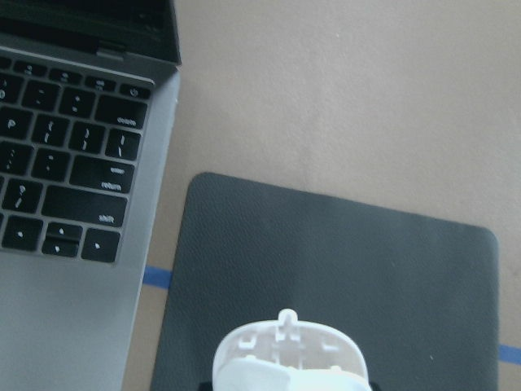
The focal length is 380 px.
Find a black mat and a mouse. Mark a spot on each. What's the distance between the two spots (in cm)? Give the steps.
Black mat: pixel (342, 252), depth ~ 23.0 cm
Mouse: pixel (289, 359), depth ~ 14.7 cm
Gap in the image plane ~ 4.9 cm
Depth gap = 23.0 - 14.7 = 8.3 cm
Total distance = sqrt(gap in the image plane**2 + depth gap**2) = sqrt(4.9**2 + 8.3**2) = 9.6 cm
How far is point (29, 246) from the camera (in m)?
0.19
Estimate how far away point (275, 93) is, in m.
0.24
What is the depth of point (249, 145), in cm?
23.2
